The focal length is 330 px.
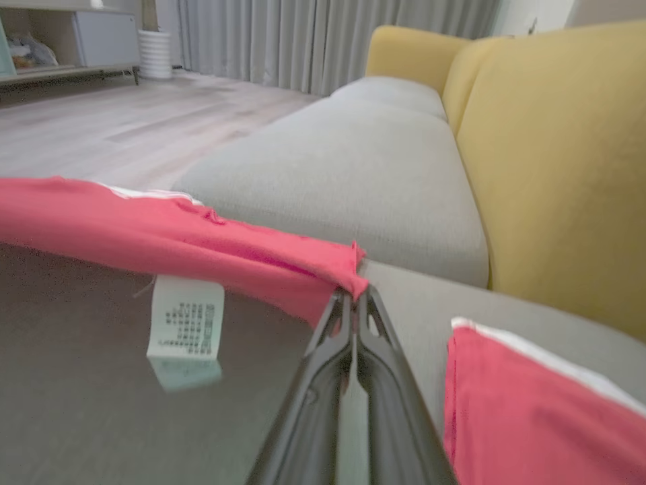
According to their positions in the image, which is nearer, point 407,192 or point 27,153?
point 407,192

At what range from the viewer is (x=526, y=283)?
0.447 metres

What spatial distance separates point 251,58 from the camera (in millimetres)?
3465

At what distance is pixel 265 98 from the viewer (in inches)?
116.06

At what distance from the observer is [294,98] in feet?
10.289

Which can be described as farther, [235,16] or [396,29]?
[235,16]

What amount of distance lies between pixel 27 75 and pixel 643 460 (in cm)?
274.3

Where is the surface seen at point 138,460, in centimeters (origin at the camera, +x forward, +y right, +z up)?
(16.6, -9.4, -11.1)

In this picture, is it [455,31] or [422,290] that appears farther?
[455,31]

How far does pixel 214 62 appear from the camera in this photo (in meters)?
3.570

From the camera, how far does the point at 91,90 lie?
2452 mm

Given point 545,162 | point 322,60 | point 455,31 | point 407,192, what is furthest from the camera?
point 322,60

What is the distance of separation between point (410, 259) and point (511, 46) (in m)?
0.867

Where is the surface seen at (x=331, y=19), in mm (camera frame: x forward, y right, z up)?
(3137, 83, 2012)

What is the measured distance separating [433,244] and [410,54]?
2.302 metres

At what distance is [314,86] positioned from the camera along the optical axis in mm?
3440

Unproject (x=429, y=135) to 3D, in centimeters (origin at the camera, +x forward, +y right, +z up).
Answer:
(101.4, 32.5, 32.6)

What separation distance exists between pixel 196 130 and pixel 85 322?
193.0 cm

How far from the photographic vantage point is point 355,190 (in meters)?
0.569

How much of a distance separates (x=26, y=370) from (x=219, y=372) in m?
0.112

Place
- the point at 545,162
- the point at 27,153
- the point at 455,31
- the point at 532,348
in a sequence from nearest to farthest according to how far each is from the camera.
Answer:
the point at 532,348 < the point at 545,162 < the point at 27,153 < the point at 455,31

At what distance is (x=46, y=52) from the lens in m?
2.195

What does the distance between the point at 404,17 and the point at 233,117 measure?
73.09 inches
